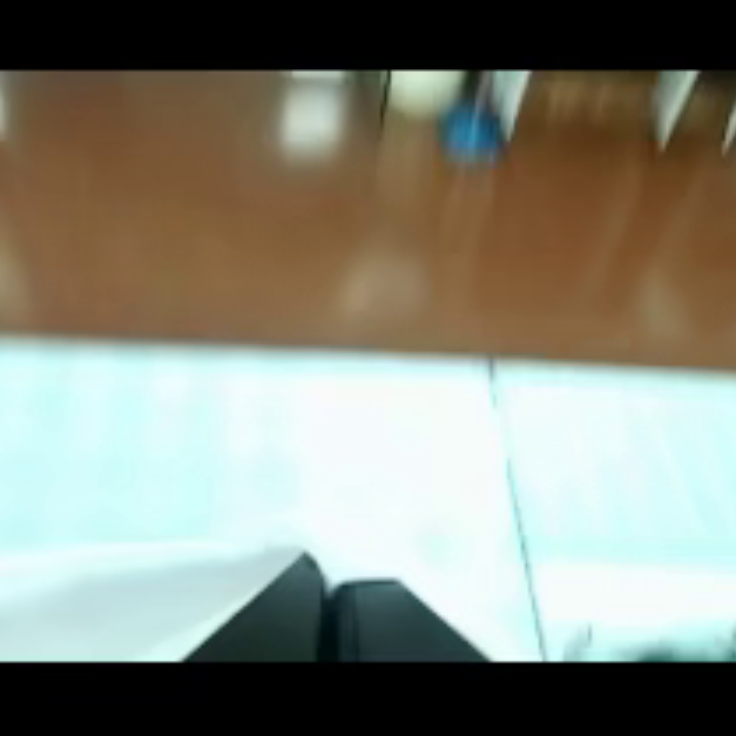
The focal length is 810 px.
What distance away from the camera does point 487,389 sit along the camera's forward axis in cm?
89.3

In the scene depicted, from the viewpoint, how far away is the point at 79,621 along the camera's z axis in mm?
659

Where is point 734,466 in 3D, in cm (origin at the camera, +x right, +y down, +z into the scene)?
(39.0, 10.6, 88.1)

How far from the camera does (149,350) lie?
862 millimetres

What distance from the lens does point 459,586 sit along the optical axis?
0.731 meters

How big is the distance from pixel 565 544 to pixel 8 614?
0.512m

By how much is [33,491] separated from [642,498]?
1.977 feet

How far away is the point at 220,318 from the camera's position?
0.924m

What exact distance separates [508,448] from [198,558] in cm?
34.2

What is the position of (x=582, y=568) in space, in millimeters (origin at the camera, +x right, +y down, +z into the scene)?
(205, 192, 775)

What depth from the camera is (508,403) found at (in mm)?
893

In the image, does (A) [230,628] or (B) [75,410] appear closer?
(A) [230,628]

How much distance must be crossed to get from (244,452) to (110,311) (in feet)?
0.832

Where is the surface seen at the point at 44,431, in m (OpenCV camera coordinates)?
(-0.319, 0.062, 0.778)

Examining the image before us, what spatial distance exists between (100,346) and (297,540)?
313mm

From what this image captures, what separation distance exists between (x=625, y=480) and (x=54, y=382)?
60.0cm

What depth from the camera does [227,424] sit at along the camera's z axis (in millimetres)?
810

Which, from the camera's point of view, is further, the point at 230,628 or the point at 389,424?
the point at 389,424

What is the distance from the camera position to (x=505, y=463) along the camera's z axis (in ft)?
2.735

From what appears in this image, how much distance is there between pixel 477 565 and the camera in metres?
0.748

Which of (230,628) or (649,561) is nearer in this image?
(230,628)
